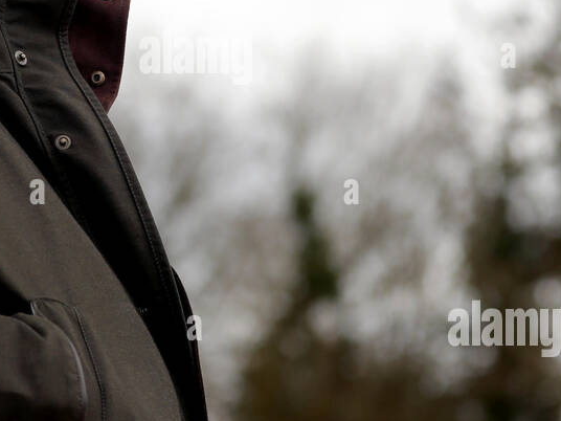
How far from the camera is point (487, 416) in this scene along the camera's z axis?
71.0 ft

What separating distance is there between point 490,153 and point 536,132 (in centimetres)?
77

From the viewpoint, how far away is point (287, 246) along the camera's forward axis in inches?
887

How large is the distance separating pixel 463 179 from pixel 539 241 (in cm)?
147

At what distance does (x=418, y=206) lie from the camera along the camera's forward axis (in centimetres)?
2190

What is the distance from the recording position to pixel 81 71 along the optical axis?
2.27m

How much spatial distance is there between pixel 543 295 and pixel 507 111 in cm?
279

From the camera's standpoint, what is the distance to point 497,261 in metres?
21.8

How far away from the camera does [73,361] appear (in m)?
1.83

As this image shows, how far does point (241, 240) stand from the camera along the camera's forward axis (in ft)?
74.8

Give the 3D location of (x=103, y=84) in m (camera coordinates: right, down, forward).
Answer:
(-0.29, -0.20, 2.29)

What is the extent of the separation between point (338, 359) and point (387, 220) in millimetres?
2243

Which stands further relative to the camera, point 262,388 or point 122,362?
point 262,388

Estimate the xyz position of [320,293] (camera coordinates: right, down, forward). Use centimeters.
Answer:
(61, 127, 2213)

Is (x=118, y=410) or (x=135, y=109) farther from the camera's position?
(x=135, y=109)

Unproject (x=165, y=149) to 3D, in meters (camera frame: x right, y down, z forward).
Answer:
(-1.81, -0.96, 22.48)

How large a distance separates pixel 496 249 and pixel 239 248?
402cm

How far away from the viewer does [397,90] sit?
22.4 metres

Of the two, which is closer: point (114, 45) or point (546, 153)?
point (114, 45)

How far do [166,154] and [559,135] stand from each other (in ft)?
19.8

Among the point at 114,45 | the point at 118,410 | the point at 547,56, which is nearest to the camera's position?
the point at 118,410

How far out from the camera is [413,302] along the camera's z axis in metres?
21.7

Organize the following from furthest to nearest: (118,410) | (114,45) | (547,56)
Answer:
(547,56), (114,45), (118,410)
